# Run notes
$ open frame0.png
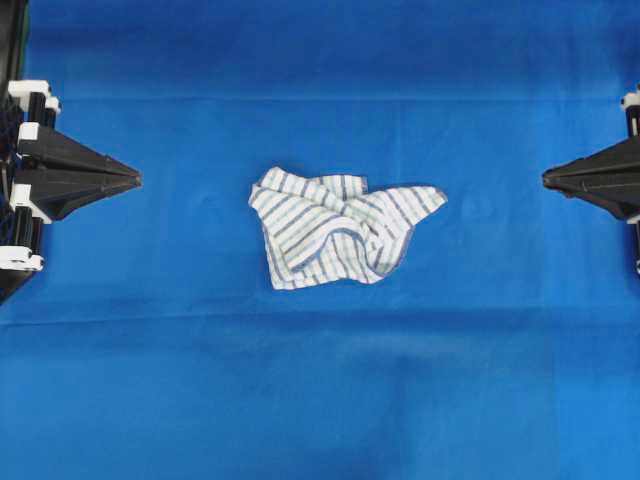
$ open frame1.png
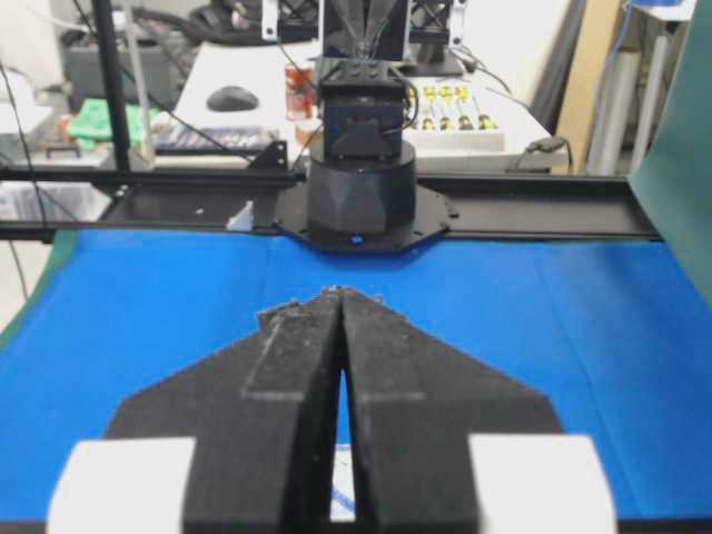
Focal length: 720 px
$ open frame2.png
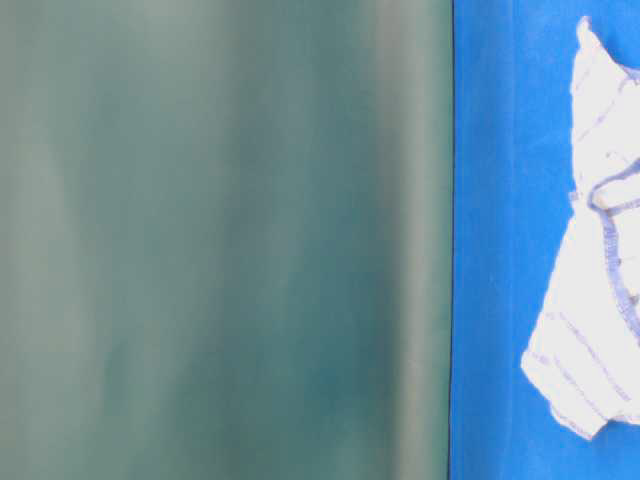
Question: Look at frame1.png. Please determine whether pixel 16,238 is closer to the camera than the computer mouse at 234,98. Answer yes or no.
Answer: yes

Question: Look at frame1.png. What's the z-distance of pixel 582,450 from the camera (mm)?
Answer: Around 79 mm.

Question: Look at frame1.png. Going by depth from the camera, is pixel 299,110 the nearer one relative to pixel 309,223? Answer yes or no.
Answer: no

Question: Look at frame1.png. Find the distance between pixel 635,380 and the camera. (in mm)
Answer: Estimated at 584 mm.

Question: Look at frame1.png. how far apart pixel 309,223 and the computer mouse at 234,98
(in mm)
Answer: Roughly 564 mm in a straight line.

